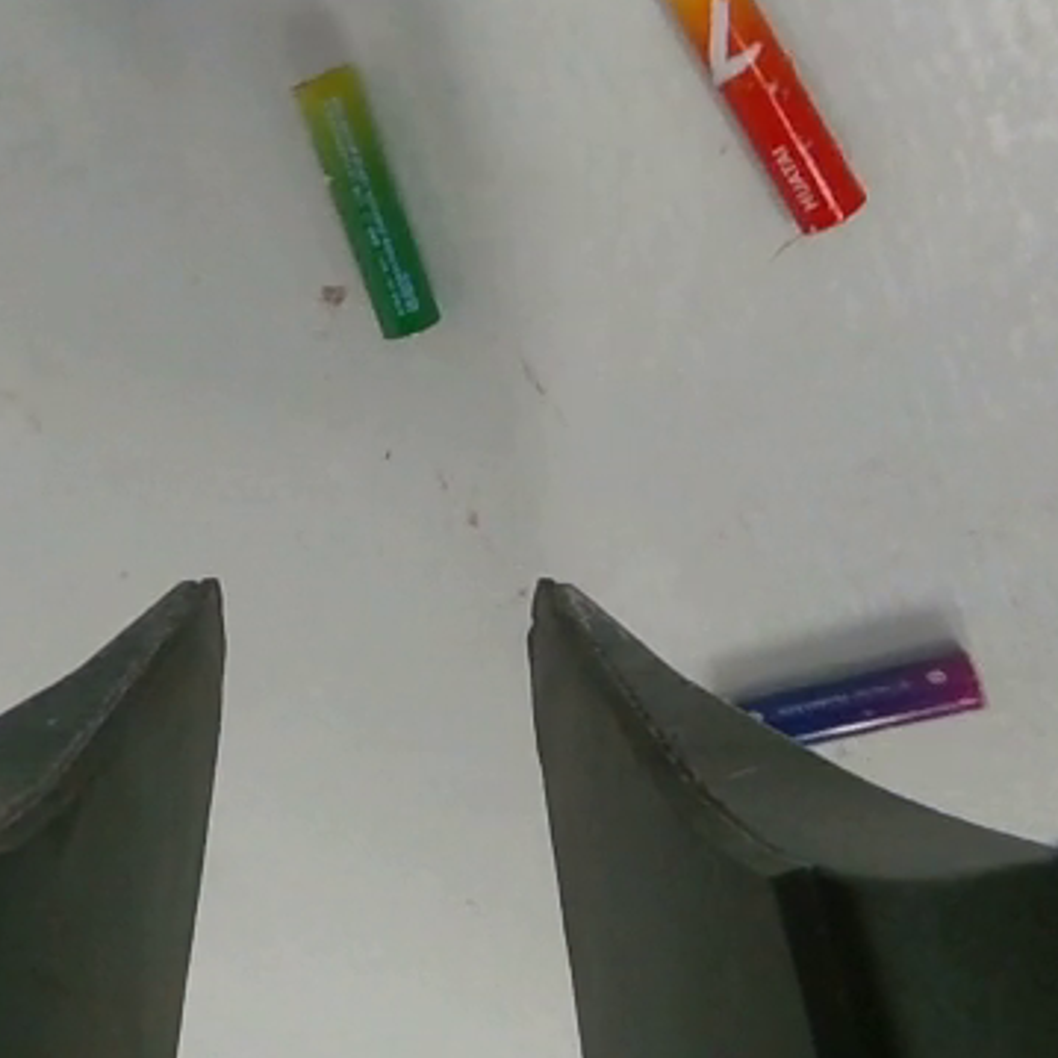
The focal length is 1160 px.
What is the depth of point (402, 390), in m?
0.201
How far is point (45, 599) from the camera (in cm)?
23.7
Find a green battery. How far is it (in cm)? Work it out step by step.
Pixel: (334, 107)
Endpoints: (323, 75), (417, 332)
Size in pixels = sqrt((417 - 323)**2 + (332 - 75)**2) = 274 px
Real size ~ 4.2 cm
Distance from the camera = focal length * real size / size in pixels = 1160 * 4.2 / 274 = 17.8 cm
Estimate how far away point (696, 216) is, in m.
0.179
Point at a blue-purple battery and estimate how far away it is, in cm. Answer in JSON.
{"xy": [932, 688], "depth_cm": 19.6}
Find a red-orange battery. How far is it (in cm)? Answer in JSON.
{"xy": [755, 75], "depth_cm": 16.1}
